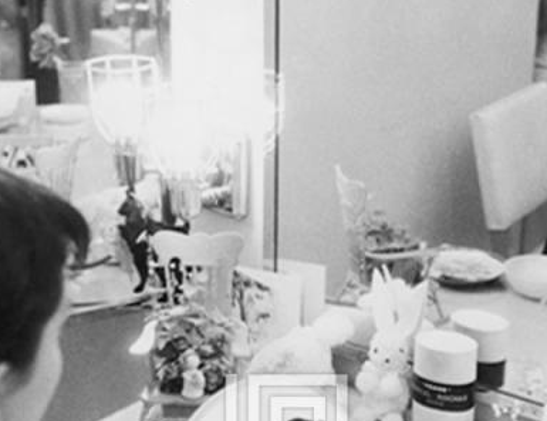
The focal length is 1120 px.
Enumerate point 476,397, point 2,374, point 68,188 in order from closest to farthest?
1. point 2,374
2. point 476,397
3. point 68,188

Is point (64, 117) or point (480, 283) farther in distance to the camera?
point (64, 117)

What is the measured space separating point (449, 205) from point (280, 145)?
0.93 feet

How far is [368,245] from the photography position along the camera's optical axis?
60.7 inches

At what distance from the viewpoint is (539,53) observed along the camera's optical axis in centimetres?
136

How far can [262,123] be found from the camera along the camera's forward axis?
161cm

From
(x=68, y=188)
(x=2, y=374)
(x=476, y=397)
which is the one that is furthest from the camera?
(x=68, y=188)

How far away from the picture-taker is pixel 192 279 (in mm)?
1549

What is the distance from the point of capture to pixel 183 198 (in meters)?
1.66

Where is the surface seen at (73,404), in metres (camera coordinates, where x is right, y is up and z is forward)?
(-0.32, -0.31, 1.81)

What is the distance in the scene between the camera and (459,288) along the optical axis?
58.3 inches

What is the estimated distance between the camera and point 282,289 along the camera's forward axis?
1.54 metres

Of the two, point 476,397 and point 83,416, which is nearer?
point 476,397

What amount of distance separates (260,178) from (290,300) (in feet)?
0.66

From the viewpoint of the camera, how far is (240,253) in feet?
5.34

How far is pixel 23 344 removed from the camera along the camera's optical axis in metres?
0.76

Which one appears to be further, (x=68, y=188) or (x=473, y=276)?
(x=68, y=188)

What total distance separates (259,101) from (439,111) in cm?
28

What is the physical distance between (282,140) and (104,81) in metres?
0.34

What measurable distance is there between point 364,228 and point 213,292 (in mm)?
227

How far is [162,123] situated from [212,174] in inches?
4.3

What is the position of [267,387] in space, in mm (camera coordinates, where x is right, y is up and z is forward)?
(-7, -229, 1445)

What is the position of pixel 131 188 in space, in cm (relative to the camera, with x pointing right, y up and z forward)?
(-22, 3, 176)
